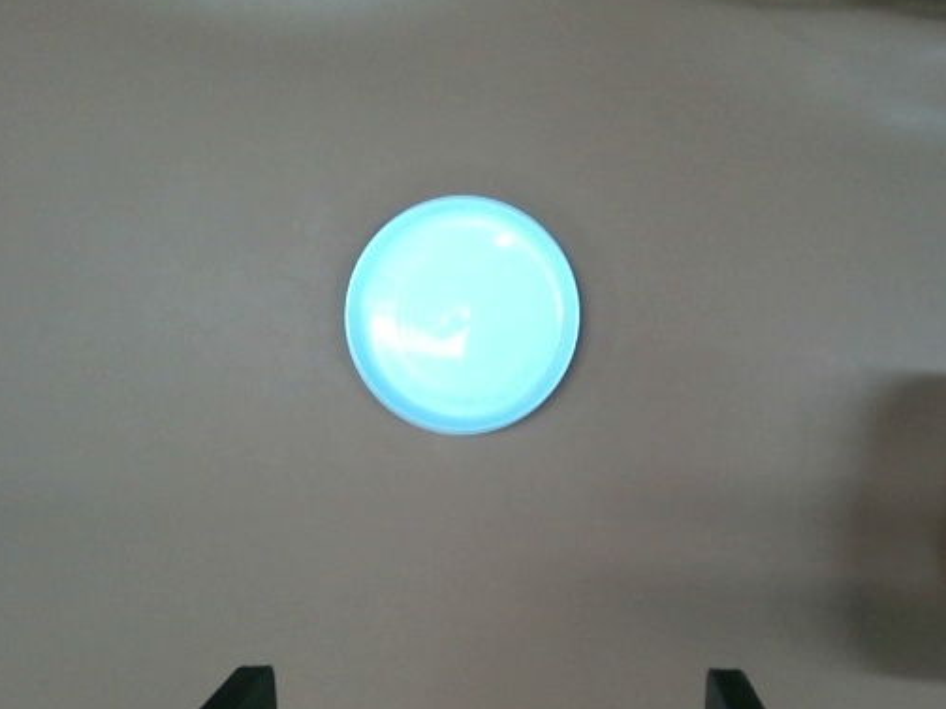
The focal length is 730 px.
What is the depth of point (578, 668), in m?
0.607
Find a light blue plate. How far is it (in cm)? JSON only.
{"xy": [461, 296], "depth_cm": 58.8}
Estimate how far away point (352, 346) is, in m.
0.576
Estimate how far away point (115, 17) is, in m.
0.580
